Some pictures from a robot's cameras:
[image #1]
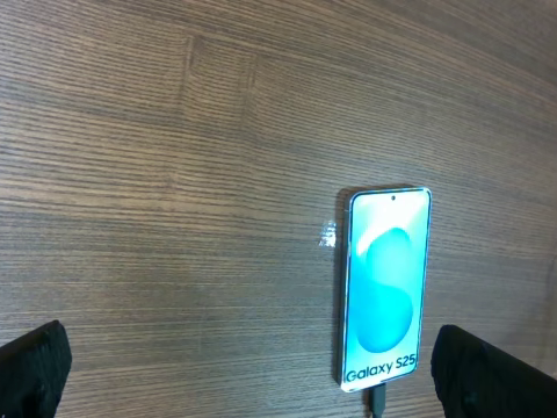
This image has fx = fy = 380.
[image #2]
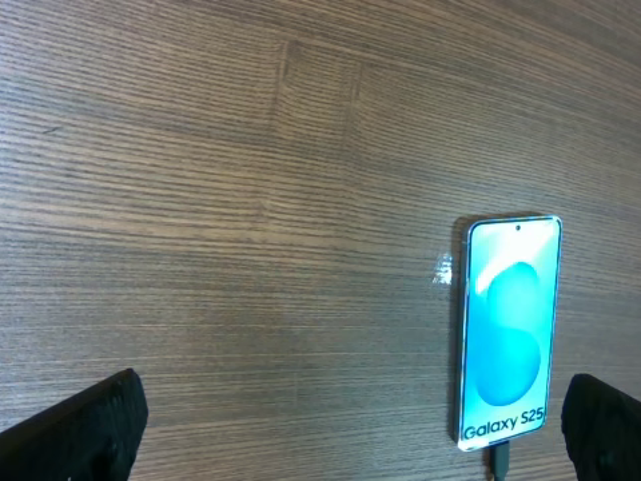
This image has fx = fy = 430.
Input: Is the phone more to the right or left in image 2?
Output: right
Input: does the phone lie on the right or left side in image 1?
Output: right
